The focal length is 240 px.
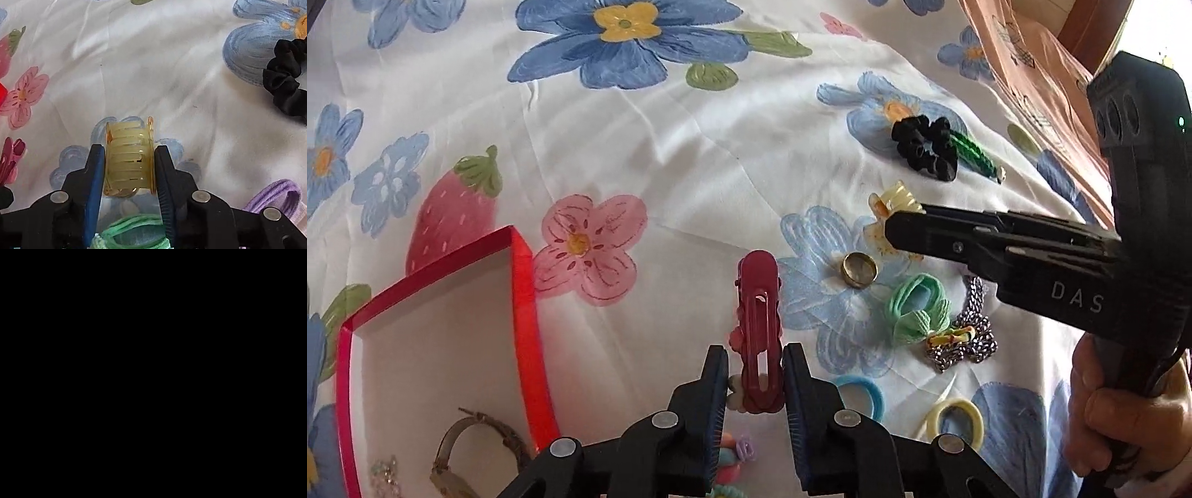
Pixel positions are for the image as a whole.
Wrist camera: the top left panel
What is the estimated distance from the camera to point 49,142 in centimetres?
19.3

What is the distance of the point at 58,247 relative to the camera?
65mm

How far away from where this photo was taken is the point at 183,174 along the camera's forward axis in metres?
0.104

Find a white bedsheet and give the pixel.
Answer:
[82,55]

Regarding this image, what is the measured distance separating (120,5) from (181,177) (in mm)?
225

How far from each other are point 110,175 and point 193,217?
0.056m

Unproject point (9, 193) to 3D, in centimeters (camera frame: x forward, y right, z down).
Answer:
(14.4, -10.0, 5.3)

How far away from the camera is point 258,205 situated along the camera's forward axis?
0.111 meters

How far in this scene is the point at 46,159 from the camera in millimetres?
185

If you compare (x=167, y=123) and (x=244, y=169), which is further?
(x=167, y=123)

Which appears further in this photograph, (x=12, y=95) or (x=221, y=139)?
(x=12, y=95)

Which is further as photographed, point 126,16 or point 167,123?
point 126,16

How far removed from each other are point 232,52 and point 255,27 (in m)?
0.037

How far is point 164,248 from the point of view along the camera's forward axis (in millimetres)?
122

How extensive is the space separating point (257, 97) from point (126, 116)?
3.81 inches

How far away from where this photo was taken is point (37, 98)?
0.225 meters

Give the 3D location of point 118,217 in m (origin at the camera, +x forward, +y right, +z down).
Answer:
(0.149, -0.022, 0.062)

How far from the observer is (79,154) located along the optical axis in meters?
0.179
